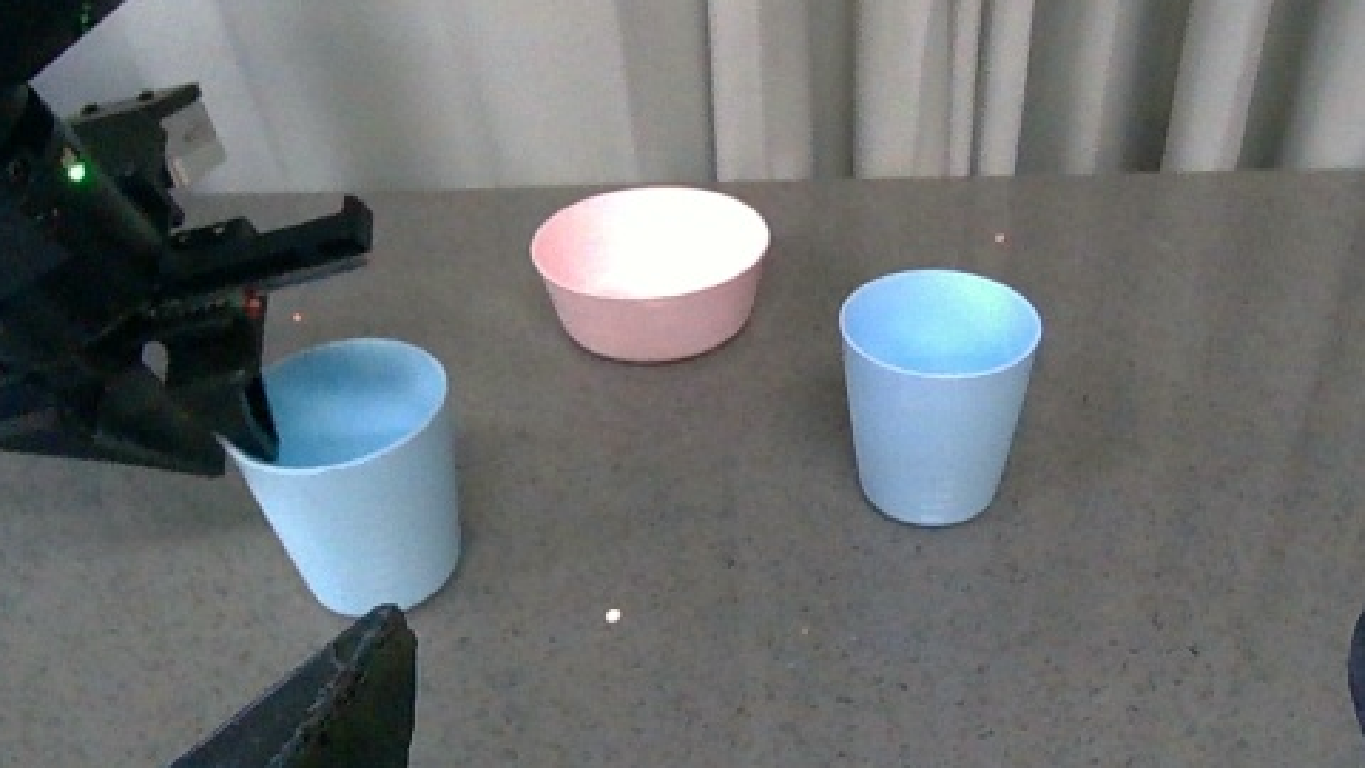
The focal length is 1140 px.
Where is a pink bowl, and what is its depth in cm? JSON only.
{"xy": [649, 271], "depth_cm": 62.9}
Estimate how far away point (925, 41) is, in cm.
67.6
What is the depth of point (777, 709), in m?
0.38
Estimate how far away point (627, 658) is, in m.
0.40
